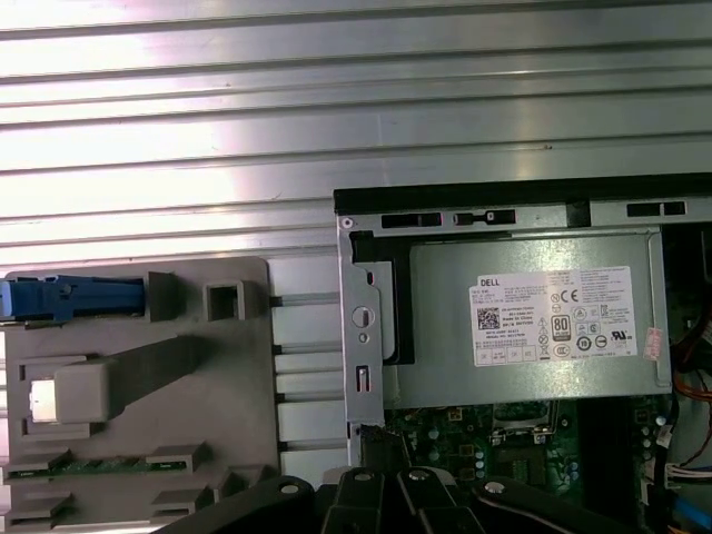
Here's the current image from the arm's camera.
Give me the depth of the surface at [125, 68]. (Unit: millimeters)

Roughly 369 millimeters

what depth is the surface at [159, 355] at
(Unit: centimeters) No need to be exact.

Roughly 30 centimeters

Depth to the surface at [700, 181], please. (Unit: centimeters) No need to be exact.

Roughly 20 centimeters

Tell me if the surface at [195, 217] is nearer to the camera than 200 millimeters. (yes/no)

No

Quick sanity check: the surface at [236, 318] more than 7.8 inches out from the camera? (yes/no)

Yes

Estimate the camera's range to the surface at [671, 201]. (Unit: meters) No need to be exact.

Roughly 0.20 meters

